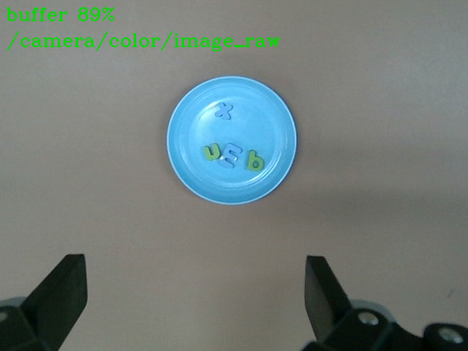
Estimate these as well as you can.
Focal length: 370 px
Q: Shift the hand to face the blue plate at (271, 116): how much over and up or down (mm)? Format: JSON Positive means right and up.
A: {"right_mm": 93, "up_mm": 56}
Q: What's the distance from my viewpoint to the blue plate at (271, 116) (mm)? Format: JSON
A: {"estimate_mm": 585}
